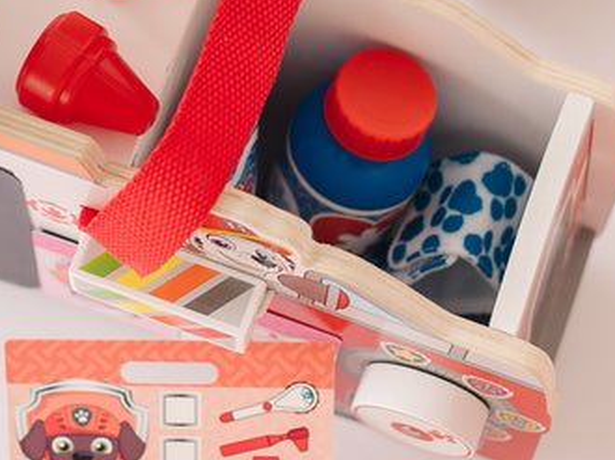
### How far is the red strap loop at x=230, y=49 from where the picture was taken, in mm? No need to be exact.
616

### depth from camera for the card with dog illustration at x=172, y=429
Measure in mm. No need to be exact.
662

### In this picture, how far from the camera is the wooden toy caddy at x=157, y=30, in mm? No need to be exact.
643

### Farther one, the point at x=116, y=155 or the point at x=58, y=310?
point at x=58, y=310

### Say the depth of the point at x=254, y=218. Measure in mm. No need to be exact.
610

